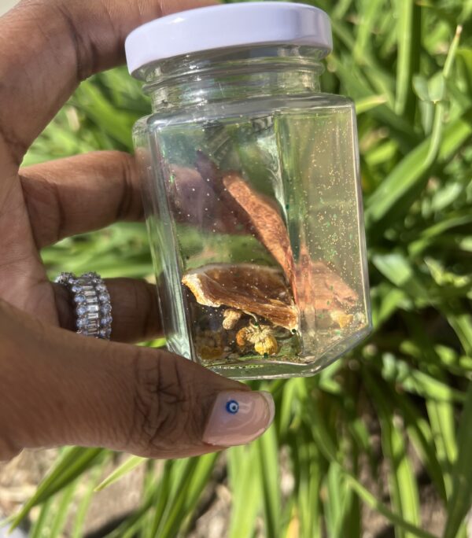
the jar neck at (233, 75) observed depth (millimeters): 168
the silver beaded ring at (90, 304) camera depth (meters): 0.20
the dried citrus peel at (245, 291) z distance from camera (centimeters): 17
